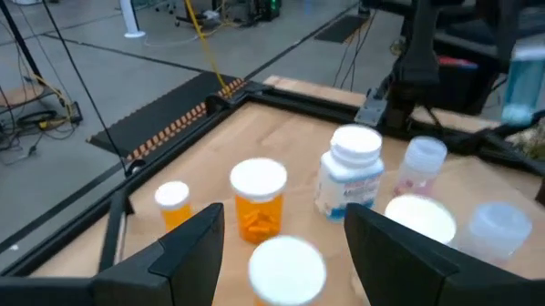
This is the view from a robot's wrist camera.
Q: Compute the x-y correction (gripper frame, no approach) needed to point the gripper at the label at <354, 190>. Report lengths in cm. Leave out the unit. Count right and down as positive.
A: 7.4, 5.1
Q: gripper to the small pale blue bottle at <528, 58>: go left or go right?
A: right
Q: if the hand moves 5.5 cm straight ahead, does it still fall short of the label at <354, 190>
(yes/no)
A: Yes
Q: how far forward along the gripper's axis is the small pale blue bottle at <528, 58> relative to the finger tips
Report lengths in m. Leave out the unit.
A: 0.165
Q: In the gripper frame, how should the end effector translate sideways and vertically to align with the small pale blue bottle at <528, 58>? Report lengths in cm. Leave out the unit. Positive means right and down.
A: 21.8, -5.7
